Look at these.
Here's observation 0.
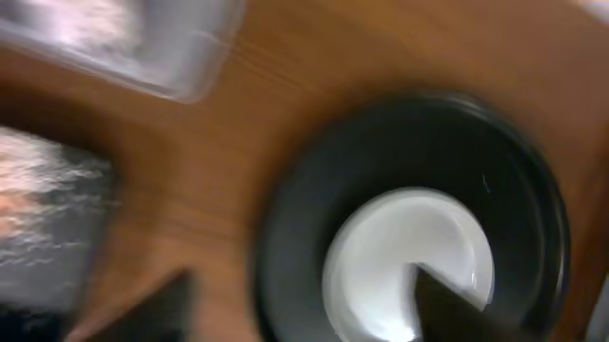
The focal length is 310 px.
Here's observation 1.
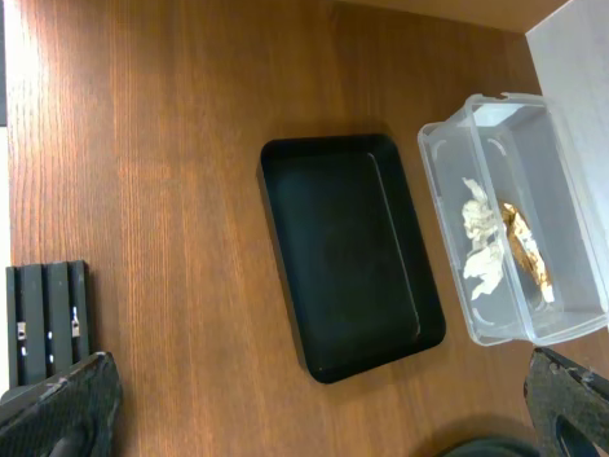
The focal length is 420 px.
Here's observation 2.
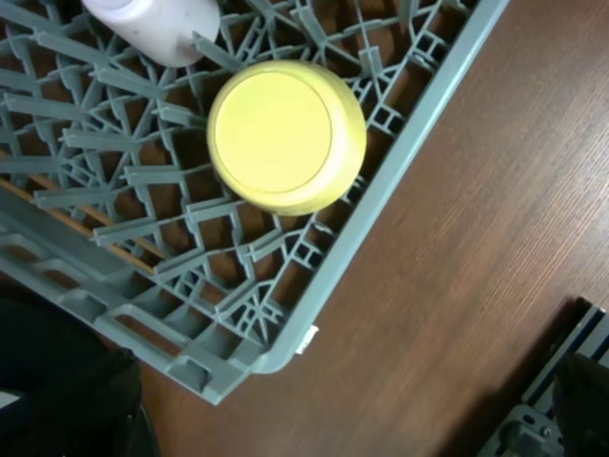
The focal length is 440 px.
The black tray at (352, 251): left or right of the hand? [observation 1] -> Right.
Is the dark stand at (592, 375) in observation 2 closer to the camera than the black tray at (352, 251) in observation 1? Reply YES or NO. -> YES.
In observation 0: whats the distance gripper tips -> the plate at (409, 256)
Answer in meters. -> 0.277 m.
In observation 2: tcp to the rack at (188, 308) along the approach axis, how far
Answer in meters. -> 0.252 m.
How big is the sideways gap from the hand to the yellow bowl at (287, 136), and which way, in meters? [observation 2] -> 0.040 m left.
